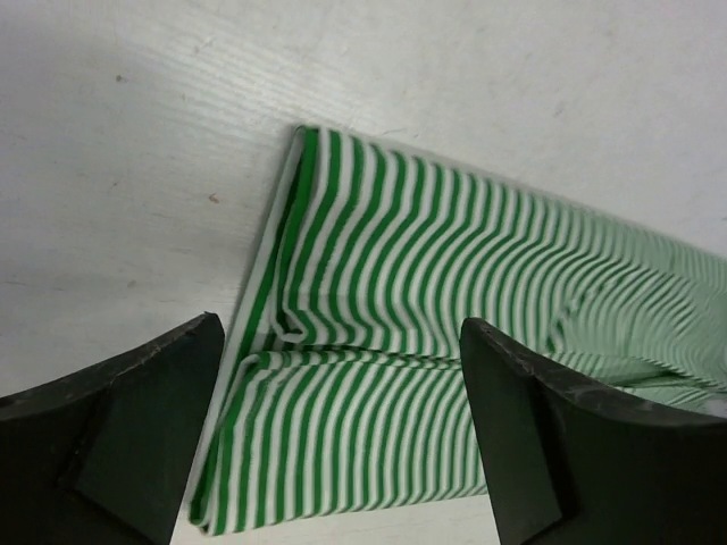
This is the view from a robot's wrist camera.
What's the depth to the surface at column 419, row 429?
10.0 in, roughly.
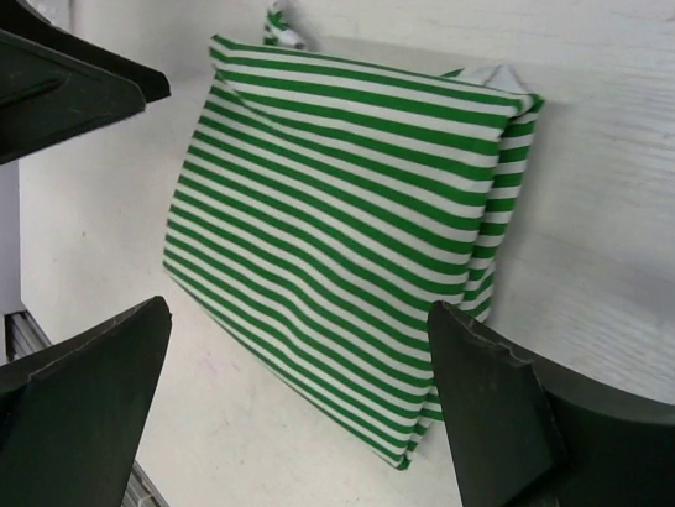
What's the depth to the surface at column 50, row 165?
23.9 in, roughly.
